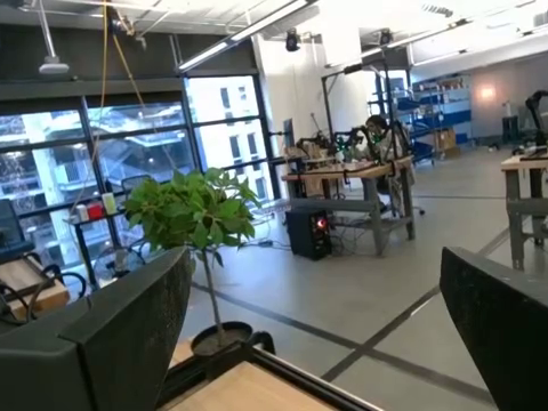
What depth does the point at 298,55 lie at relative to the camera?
4.748m

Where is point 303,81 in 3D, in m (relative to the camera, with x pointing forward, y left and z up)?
(4.805, -0.382, 1.609)

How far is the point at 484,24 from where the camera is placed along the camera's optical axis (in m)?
4.211

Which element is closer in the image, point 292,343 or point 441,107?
point 292,343

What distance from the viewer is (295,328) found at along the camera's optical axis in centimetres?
249.0

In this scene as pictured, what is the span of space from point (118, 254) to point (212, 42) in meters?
2.863

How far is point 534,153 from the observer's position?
2.338 meters

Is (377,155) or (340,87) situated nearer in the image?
(377,155)

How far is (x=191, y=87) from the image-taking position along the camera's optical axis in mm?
4603

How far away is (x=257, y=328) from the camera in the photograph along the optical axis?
8.510 feet

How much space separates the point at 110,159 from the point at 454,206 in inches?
159.91

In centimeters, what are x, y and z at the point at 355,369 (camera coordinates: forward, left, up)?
(196.1, -43.7, -87.4)

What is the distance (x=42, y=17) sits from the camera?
11.597 ft

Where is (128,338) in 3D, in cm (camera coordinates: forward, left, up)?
(7.2, 2.8, -2.5)

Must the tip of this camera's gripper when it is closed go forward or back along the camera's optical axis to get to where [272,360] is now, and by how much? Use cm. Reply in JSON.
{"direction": "forward", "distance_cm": 65.5}

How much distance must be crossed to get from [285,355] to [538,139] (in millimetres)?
2166

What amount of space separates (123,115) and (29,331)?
181.29 inches

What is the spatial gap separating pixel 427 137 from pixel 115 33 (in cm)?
386.8

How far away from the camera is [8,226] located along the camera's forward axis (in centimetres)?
360.1

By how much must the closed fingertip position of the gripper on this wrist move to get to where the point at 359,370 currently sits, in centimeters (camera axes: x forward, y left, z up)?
(183.6, -43.6, -85.5)

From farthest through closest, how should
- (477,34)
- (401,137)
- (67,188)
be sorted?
(477,34)
(67,188)
(401,137)

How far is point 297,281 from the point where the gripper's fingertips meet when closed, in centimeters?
315.6

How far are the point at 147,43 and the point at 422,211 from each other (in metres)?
3.848

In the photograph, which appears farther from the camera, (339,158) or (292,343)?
(339,158)

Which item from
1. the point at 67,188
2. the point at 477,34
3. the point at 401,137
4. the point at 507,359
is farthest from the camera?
the point at 477,34

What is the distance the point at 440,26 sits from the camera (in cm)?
430.5

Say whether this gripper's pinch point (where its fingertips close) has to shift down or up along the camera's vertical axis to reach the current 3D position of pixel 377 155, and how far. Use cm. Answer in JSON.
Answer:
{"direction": "up", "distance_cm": 43.2}
